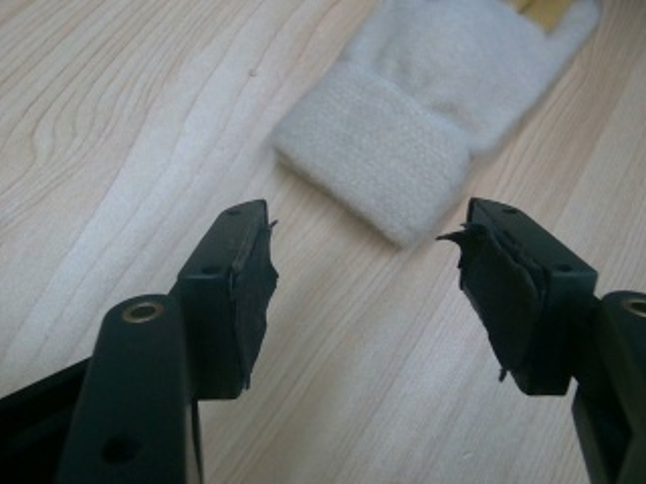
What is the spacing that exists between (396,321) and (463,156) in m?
0.076

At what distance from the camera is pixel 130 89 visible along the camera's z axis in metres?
0.188

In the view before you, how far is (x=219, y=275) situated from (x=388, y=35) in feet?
0.554

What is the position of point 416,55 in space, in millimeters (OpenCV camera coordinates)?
(43, -85, 197)

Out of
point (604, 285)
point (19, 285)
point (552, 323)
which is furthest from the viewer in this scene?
point (604, 285)

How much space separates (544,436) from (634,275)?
84mm

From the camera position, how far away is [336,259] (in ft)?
0.570

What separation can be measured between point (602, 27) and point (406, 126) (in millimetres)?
146

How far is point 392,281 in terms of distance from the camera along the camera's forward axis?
0.174 metres

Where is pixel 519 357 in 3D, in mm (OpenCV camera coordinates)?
(38, 22, 83)

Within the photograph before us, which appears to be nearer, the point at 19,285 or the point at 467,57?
the point at 19,285

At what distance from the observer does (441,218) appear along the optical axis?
185mm

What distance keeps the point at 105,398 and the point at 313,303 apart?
11.2 cm

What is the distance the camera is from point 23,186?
0.170m

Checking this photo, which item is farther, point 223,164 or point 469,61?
point 469,61

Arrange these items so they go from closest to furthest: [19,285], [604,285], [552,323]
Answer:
[552,323], [19,285], [604,285]

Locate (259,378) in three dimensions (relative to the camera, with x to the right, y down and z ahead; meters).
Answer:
(-0.023, 0.049, 0.157)

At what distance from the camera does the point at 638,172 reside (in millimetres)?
204

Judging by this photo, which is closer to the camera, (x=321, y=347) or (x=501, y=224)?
(x=501, y=224)

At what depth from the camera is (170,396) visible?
59 millimetres

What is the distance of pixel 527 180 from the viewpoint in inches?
7.70

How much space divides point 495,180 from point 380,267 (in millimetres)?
69

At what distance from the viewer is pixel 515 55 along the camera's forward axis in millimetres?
212
